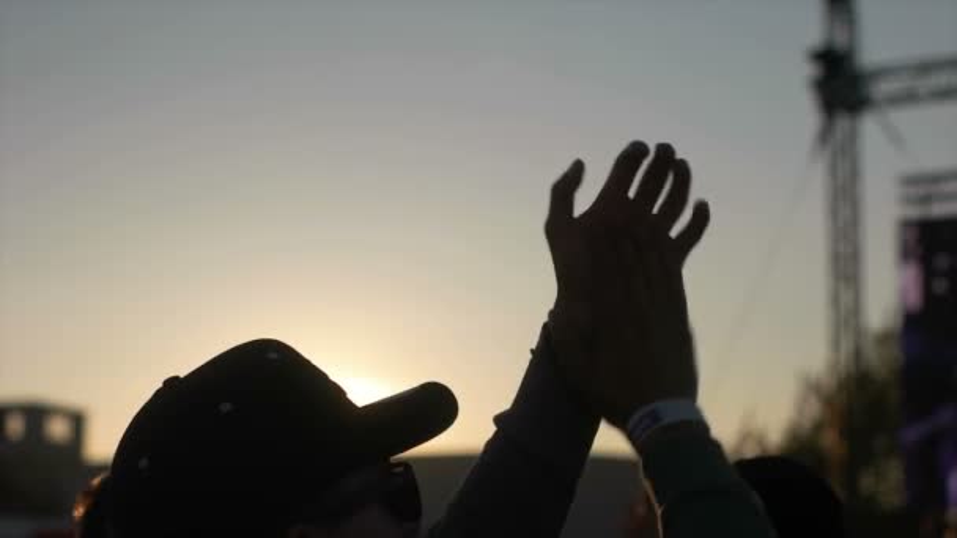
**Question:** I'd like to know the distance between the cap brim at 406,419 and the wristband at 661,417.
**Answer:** I'd say 0.37 m.

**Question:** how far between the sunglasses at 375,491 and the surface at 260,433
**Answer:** ~0.11 m

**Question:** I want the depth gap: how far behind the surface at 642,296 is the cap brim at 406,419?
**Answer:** I'd say 0.29 m.

